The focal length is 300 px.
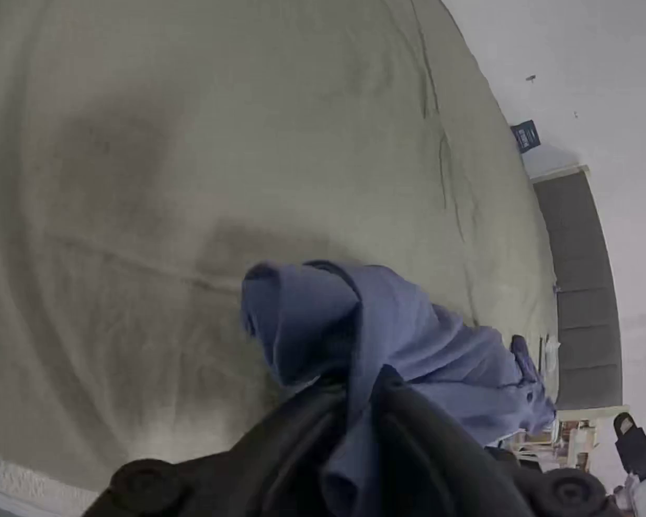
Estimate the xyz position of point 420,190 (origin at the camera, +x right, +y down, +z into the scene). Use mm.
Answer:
(94, -66, 271)

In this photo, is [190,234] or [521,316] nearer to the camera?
[190,234]

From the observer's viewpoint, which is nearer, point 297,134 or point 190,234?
point 190,234

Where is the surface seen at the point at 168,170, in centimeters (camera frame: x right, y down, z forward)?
(-7.0, -3.7, 11.8)

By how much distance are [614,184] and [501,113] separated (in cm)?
95.9

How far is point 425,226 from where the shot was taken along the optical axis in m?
0.268

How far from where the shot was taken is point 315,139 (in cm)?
18.3

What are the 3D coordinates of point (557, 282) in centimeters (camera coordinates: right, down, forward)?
(97.2, 11.6, 97.4)

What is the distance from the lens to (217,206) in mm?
132

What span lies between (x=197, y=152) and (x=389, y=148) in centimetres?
17.3

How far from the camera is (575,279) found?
0.924m

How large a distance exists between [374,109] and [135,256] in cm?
22.0

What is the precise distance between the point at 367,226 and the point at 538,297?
791 millimetres

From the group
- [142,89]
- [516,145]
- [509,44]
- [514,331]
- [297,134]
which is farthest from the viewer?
[516,145]

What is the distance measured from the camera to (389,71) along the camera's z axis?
269 millimetres

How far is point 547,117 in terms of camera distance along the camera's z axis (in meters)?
0.964

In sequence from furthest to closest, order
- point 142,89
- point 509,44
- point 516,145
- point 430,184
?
1. point 516,145
2. point 509,44
3. point 430,184
4. point 142,89

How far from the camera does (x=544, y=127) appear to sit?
1.017m

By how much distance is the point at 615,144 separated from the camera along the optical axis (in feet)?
2.918

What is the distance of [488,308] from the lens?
0.368 m

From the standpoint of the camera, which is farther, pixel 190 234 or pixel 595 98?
pixel 595 98

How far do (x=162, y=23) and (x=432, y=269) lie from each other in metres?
0.282

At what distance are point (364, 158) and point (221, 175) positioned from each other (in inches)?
4.73
